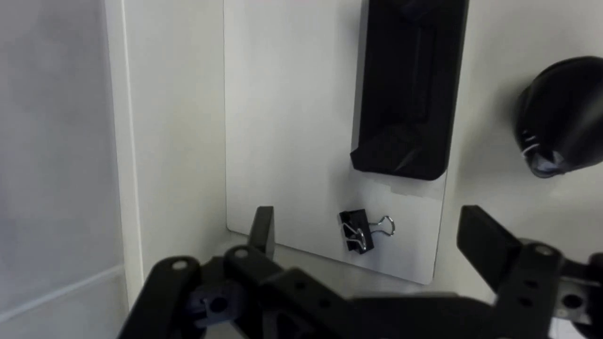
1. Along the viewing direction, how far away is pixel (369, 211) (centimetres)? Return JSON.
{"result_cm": 27.0}
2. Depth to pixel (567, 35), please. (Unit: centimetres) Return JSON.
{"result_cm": 19.8}
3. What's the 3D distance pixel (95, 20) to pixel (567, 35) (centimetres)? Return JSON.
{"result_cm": 29.8}
